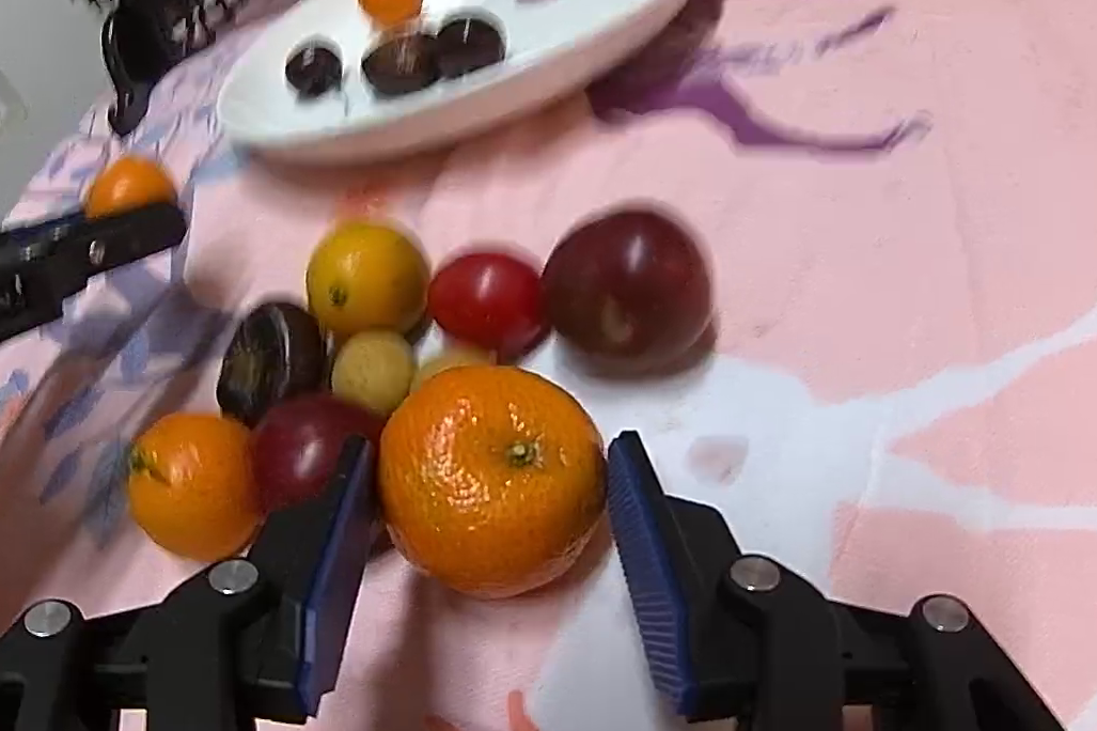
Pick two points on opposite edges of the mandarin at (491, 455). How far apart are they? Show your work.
Actual size: about 4.5 cm
Opposite edges: (491, 363), (491, 599)
Apparent size = 599 - 363 = 236 px
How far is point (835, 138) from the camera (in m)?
0.186
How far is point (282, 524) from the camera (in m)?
0.090
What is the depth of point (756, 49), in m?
0.232
